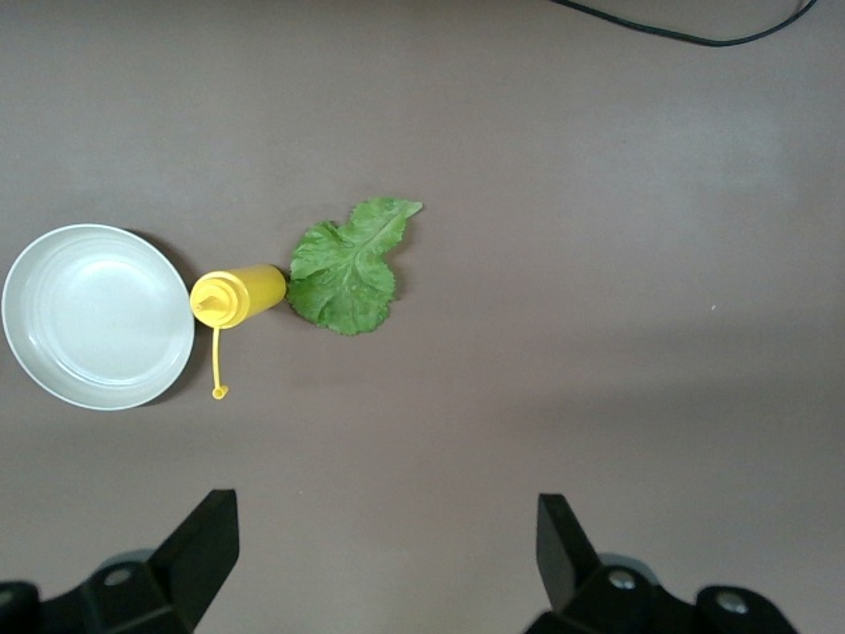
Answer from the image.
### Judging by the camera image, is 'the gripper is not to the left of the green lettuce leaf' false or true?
true

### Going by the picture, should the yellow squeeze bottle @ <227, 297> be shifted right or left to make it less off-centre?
right

